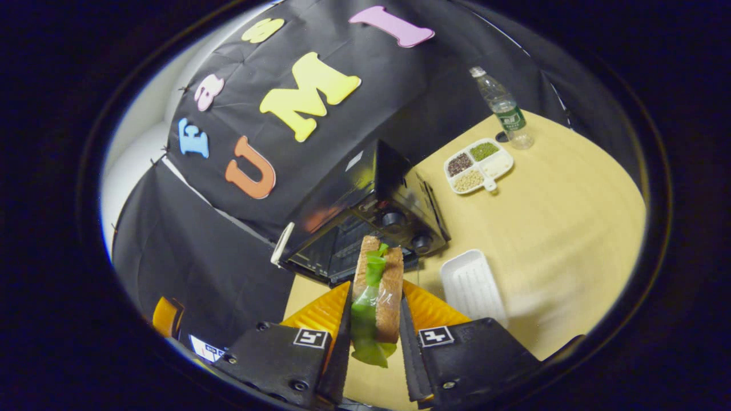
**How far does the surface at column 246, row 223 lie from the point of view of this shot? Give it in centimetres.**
I'd estimate 103.1 centimetres.

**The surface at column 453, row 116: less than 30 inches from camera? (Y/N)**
Y

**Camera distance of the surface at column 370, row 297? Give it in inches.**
Estimated at 4.5 inches.

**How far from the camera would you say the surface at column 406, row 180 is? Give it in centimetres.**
It's about 32.2 centimetres away.

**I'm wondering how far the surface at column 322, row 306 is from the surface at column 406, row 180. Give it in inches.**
roughly 10.8 inches

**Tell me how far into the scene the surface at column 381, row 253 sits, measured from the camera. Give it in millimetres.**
The depth is 141 millimetres.

